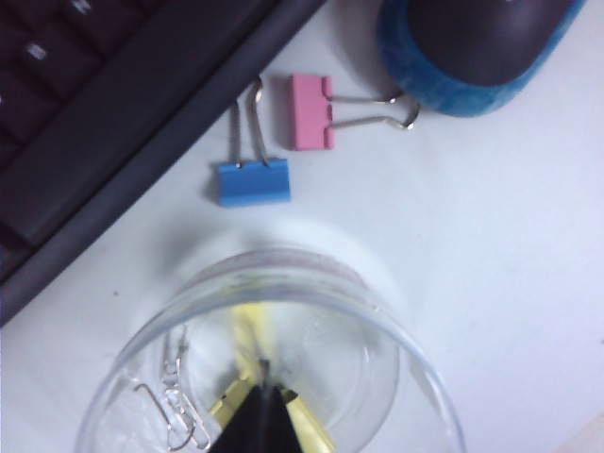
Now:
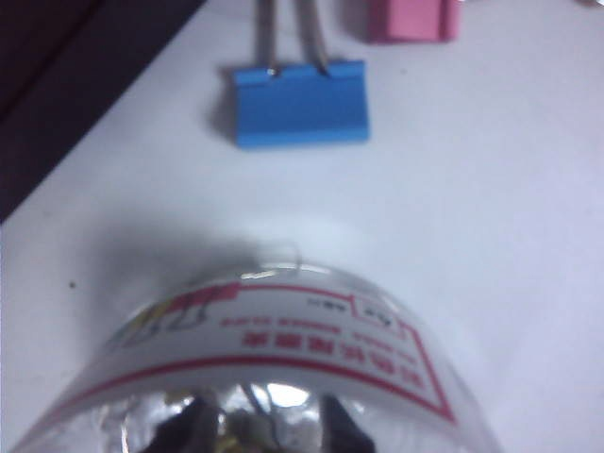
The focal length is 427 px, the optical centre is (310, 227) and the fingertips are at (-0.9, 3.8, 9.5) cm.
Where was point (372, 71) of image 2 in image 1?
[292, 164]
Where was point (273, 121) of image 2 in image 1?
[239, 190]
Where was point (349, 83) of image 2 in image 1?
[279, 170]
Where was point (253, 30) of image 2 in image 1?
[228, 144]
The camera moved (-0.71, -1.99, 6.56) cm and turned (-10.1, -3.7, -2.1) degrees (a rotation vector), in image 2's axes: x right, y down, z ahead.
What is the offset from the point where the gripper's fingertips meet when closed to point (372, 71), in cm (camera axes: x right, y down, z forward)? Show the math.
In image 1: (292, 164)
Lens distortion: small
Corrected for the turn = (292, 164) rotated by (10.1, 3.7, 2.1) degrees = (323, 84)
Disparity in x = 323 - 372 = -49 px
Pixels from centre = 323 - 310 = 13 px
Depth = (focal length * move right - pixels from centre * move ahead) / disparity = (427 * (-0.71) - 13 * 6.56) / (-49) = (-303.17 - 85.28) / (-49) = -388.45 / (-49) = 7.9 cm
Right of the camera = (x - centre x) * depth / focal length = (372 - 310) * 7.9 / 427 = 1.1 cm
Down from the camera = (y - centre y) * depth / focal length = (71 - 227) * 7.9 / 427 = -2.9 cm
From the fingertips = (right, down, depth) - fingertips = (1.1, -2.9, 7.9) - (-0.9, 3.8, 9.5) = (2.0, -6.7, -1.6) cm
Between the fingers? no
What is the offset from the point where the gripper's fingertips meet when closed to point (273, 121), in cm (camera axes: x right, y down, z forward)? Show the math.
In image 1: (239, 190)
Lens distortion: small, but there's too little parallax to triangulate reliably
Depth by eye ~ 8.0 cm
Right of the camera = (x - centre x) * depth / focal length = (273 - 310) * 8.0 / 427 = -0.7 cm
Down from the camera = (y - centre y) * depth / focal length = (121 - 227) * 8.0 / 427 = -2.0 cm
From the fingertips = (right, down, depth) - fingertips = (-0.7, -2.0, 8.0) - (-0.9, 3.8, 9.5) = (0.2, -5.8, -1.5) cm
Between the fingers? no
